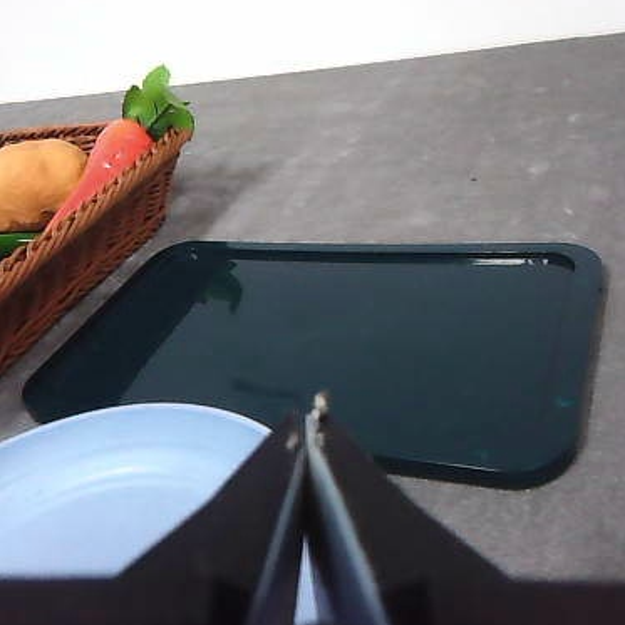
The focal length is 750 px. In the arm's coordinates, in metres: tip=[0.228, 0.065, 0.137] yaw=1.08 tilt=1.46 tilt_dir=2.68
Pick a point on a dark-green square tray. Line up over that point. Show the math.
Dark-green square tray: pixel (344, 346)
Going straight down, the gripper lands: below the picture
Offset right in the picture ≈ -0.001 m
Offset up in the picture ≈ 0.212 m
Picture right, in the arm's axes = (cos(yaw), sin(yaw)) = (cos(1.08), sin(1.08)) = (0.471, 0.882)
Picture up, in the arm's axes = (-sin(yaw), cos(yaw)) = (-0.882, 0.471)
Move = offset right × picture right + offset up × picture up = -0.001 × (0.471, 0.882) + 0.212 × (-0.882, 0.471) = (-0.187, 0.099) m
Target = tip + move = (0.228, 0.065) + (-0.187, 0.099) = (0.041, 0.164) m
Length of the move = √((-0.187)² + 0.099²) = 0.212 m
Lined up already (within 0.02 m)? 0.212 ≥ 0.02, so no
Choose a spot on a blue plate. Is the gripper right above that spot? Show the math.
Blue plate: pixel (59, 513)
Going straight down, the gripper lands: below the picture
Offset right in the picture ≈ -0.126 m
Offset up in the picture ≈ 0.139 m
Picture right, in the arm's axes = (cos(yaw), sin(yaw)) = (cos(1.08), sin(1.08)) = (0.471, 0.882)
Picture up, in the arm's axes = (-sin(yaw), cos(yaw)) = (-0.882, 0.471)
Move = offset right × picture right + offset up × picture up = -0.126 × (0.471, 0.882) + 0.139 × (-0.882, 0.471) = (-0.182, -0.046) m
Target = tip + move = (0.228, 0.065) + (-0.182, -0.046) = (0.046, 0.019) m
Length of the move = √((-0.182)² + (-0.046)²) = 0.188 m
Lined up (within 0.02 m)? 0.188 ≥ 0.02, so no
